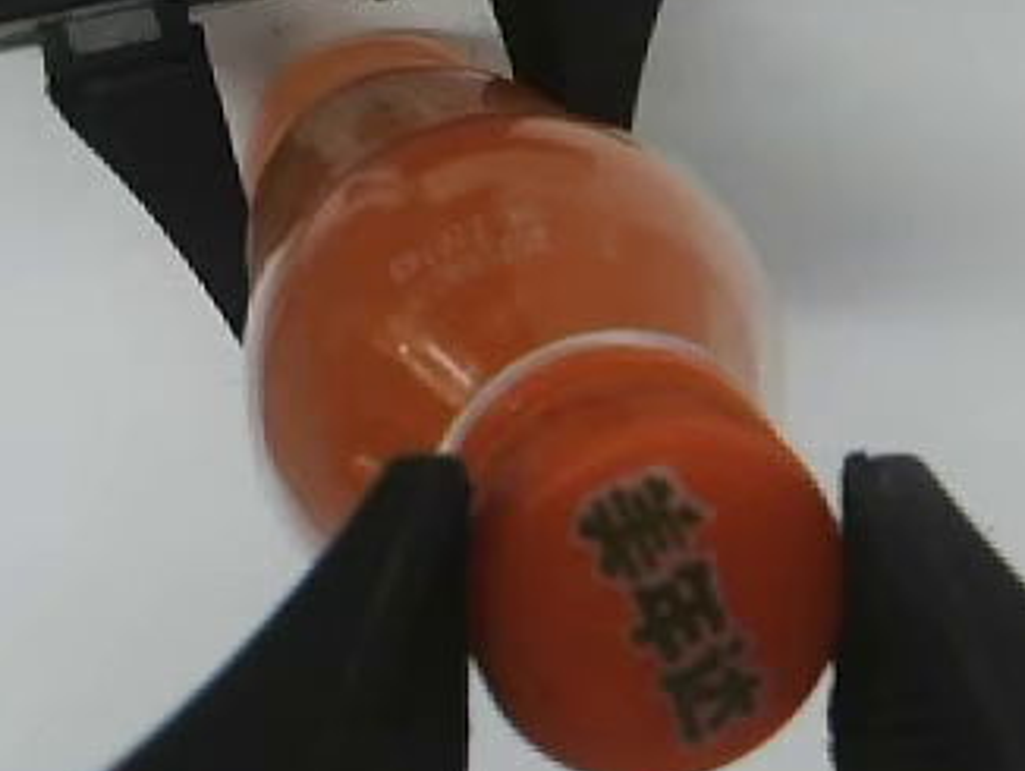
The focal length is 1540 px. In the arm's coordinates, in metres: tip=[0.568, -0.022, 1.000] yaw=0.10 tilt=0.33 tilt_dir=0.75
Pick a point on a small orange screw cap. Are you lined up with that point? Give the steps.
Small orange screw cap: at (661, 608)
Where the gripper would land: (660, 581)
Offset right in the image ~ -0.003 m
Offset up in the image ~ 0.005 m
Image right, in the arm's axes = (cos(yaw), sin(yaw)) = (cos(0.10), sin(0.10)) = (0.995, 0.100)
Image up, in the arm's axes = (-sin(yaw), cos(yaw)) = (-0.100, 0.995)
Move = offset right * image right + offset up * image up = -0.003 * (0.995, 0.100) + 0.005 * (-0.100, 0.995) = (-0.003, 0.005) m
Goal = tip + move = (0.568, -0.022) + (-0.003, 0.005) = (0.565, -0.017) m
Length of the move = sqrt((-0.003)**2 + 0.005**2) = 0.006 m
Lined up (within 0.02 m)? 0.006 < 0.02, so yes
